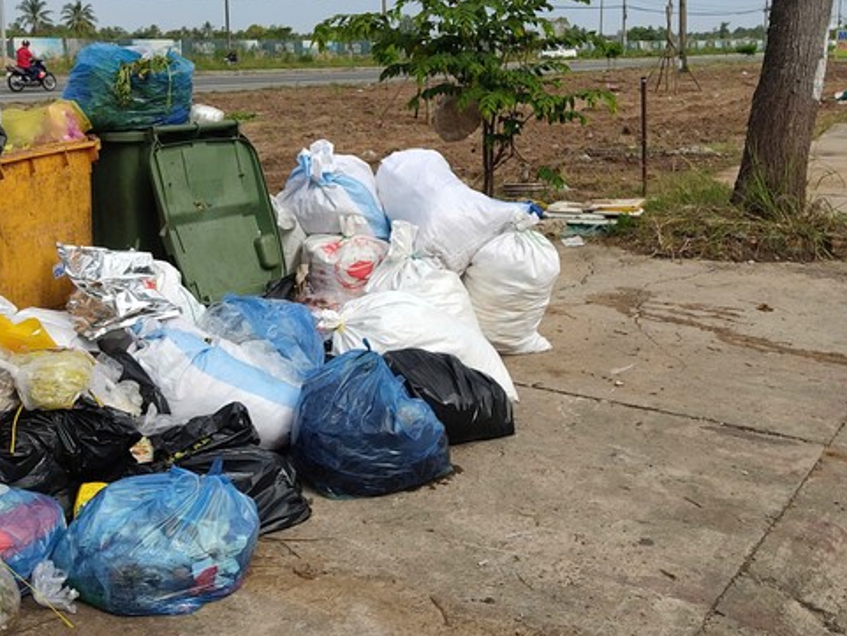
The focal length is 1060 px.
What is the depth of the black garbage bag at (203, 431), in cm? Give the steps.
Opposite edges: (148, 463), (254, 428)
Real span ~ 34.4 cm
Apparent span = sqrt((254 - 148)**2 + (463 - 428)**2) = 112 px
Depth = focal length * real span / apparent span = 1060 * 34.4 / 112 = 325.6 cm
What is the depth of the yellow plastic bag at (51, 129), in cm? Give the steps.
Opposite edges: (3, 130), (85, 117)
Real span ~ 35.3 cm
Apparent span = sqrt((85 - 3)**2 + (130 - 117)**2) = 83 px
Depth = focal length * real span / apparent span = 1060 * 35.3 / 83 = 450.8 cm
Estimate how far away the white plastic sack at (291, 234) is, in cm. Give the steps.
Opposite edges: (278, 194), (294, 273)
Real span ~ 38.9 cm
Apparent span = sqrt((294 - 278)**2 + (273 - 194)**2) = 81 px
Depth = focal length * real span / apparent span = 1060 * 38.9 / 81 = 509.1 cm
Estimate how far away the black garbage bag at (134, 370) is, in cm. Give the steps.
Opposite edges: (111, 331), (157, 413)
Real span ~ 31.5 cm
Apparent span = sqrt((157 - 111)**2 + (413 - 331)**2) = 94 px
Depth = focal length * real span / apparent span = 1060 * 31.5 / 94 = 355.2 cm
